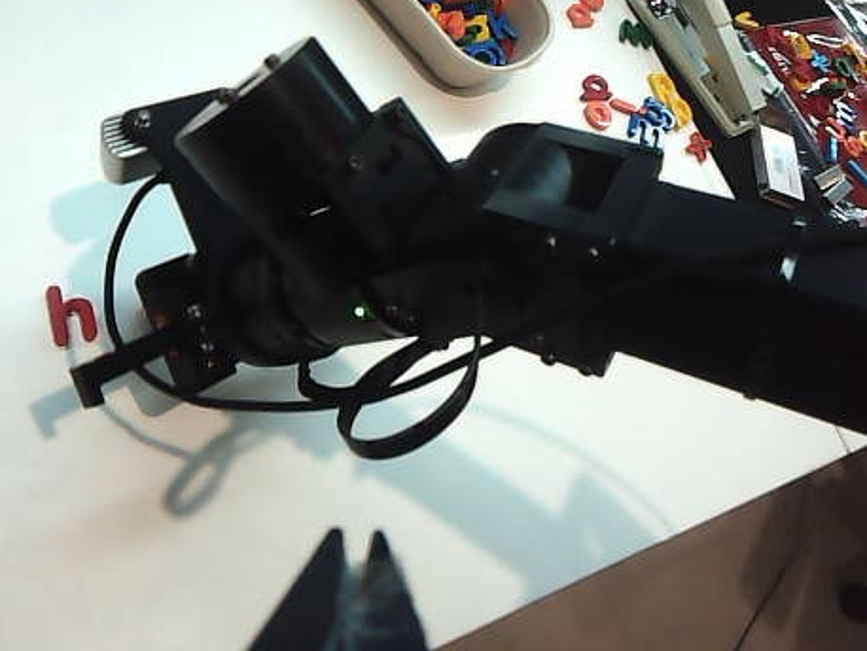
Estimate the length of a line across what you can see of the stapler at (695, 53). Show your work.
Actual span ≈ 5.8 cm
Endpoints: (671, 65), (734, 35)
Apparent span = √((734 − 671)² + (65 − 35)²) = 70 px
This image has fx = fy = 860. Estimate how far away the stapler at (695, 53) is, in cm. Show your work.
Depth = focal length × actual span ÷ apparent span = 860 × 5.8 ÷ 70 = 71.3 cm
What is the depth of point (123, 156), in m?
0.38
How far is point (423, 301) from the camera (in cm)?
28.7
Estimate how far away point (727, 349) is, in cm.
25.5
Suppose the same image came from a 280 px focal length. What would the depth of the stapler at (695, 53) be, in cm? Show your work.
Depth = focal length × actual span ÷ apparent span = 280 × 5.8 ÷ 70 = 23.2 cm
